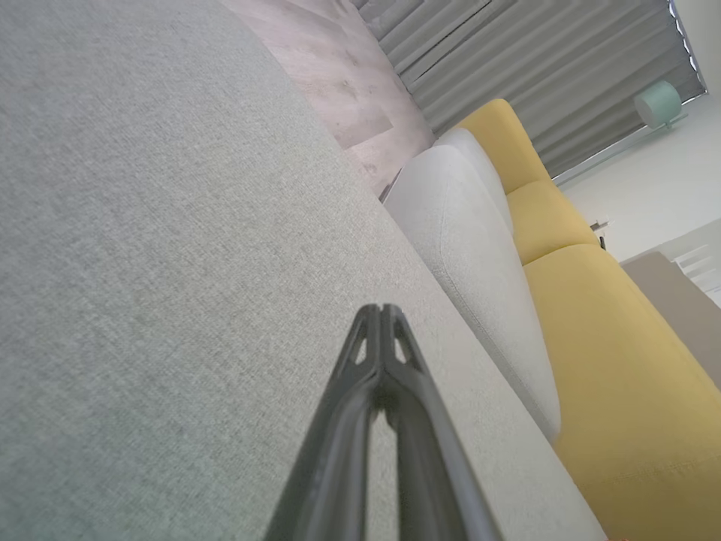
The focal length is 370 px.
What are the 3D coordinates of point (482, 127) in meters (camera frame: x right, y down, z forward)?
(0.892, -1.047, 2.674)

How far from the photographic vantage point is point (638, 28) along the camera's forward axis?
2.750 metres

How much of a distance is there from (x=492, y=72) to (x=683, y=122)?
153.9 cm

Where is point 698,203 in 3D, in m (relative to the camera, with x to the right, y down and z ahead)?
(1.694, -0.341, 1.721)

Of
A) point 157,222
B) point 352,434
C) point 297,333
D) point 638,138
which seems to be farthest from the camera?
point 638,138

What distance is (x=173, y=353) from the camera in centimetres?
14.1

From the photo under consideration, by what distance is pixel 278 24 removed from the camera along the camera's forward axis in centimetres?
151.0

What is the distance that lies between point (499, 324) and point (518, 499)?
42.2 centimetres

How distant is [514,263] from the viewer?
108.0 centimetres

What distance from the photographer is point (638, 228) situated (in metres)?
1.874

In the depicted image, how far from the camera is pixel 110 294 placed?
0.134 m

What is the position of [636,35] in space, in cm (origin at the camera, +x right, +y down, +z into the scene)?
(218.1, -186.5, 277.4)

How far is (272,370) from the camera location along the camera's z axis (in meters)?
0.170

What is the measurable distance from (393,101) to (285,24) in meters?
1.190

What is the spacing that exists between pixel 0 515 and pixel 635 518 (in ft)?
3.320

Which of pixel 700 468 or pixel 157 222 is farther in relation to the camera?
pixel 700 468

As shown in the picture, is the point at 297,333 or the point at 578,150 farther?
the point at 578,150

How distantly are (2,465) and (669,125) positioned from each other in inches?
148.44

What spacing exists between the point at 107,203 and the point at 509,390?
1.502ft

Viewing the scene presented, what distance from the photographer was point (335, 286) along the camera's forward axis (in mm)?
239

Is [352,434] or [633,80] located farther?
[633,80]

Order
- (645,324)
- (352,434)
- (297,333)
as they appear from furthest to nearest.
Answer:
(645,324) > (297,333) > (352,434)

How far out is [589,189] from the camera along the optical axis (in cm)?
267.4
